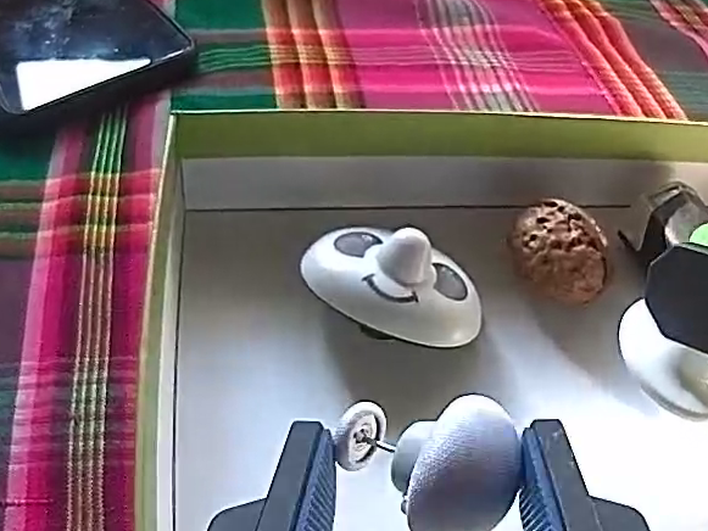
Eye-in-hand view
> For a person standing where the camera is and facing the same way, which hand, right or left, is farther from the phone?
right
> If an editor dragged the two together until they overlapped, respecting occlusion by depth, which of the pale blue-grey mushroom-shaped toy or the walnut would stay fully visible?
the pale blue-grey mushroom-shaped toy
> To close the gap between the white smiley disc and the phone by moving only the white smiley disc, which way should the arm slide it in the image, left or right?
left
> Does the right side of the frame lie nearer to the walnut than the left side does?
yes
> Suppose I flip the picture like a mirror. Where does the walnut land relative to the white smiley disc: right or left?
left
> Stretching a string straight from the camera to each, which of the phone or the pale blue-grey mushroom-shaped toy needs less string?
the pale blue-grey mushroom-shaped toy
